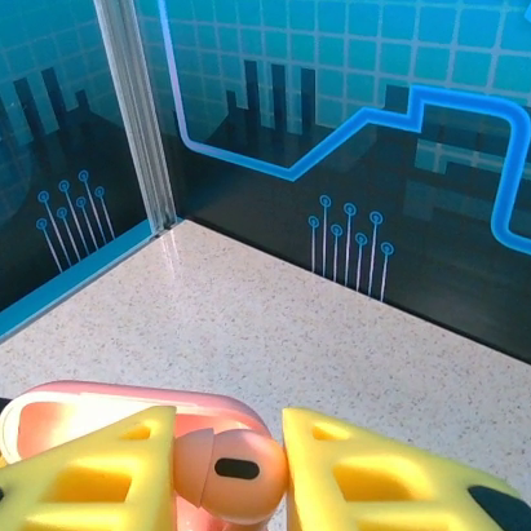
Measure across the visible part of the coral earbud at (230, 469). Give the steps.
Physical size ≈ 1.5 cm
Opposite edges: (230, 430), (230, 522)
Apparent size = 522 - 430 = 92 px
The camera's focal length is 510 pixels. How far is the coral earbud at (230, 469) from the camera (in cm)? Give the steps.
Depth = focal length × physical size / apparent size = 510 × 1.5 / 92 = 8.3 cm
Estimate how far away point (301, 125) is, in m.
0.64
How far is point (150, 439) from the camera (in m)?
0.08
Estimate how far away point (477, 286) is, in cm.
57.4
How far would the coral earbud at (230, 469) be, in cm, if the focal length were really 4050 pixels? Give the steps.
Depth = focal length × physical size / apparent size = 4050 × 1.5 / 92 = 66.0 cm
